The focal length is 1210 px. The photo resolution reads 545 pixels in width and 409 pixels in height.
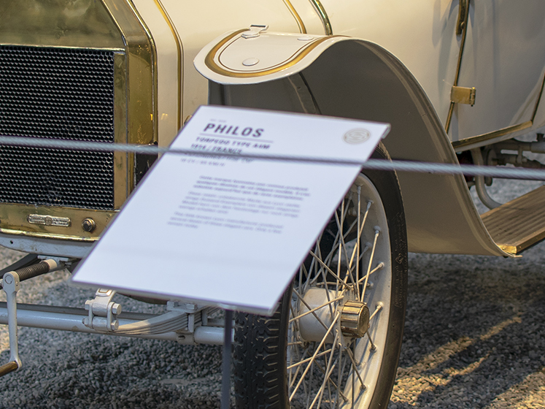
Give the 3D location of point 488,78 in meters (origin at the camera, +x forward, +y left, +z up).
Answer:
(3.08, -0.55, 0.32)

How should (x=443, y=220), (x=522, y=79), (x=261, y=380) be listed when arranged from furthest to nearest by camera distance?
(x=522, y=79), (x=443, y=220), (x=261, y=380)

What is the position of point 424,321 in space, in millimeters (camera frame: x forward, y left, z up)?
(3471, -432, -330)

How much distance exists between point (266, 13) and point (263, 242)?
80 cm

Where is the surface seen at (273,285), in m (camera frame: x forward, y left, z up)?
(1.71, 0.00, -0.11)

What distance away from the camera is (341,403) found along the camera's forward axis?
2373 millimetres

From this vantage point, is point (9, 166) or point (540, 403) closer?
point (9, 166)

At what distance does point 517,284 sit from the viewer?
386 centimetres

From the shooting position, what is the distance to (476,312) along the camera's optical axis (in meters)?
3.55

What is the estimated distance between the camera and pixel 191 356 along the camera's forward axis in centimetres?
317

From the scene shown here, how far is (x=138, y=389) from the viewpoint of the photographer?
2911 millimetres

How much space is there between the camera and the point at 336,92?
98.5 inches

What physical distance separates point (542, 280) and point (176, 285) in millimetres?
2386

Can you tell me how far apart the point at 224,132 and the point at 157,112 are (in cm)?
34

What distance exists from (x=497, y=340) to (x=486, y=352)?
11 cm

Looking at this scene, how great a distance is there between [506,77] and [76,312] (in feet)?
4.74

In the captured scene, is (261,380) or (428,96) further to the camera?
(428,96)

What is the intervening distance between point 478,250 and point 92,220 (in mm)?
838

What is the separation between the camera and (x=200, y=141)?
1.92 m

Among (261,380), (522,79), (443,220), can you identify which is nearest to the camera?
(261,380)

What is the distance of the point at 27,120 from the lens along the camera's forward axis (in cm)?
226

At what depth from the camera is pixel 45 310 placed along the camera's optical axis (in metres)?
2.28
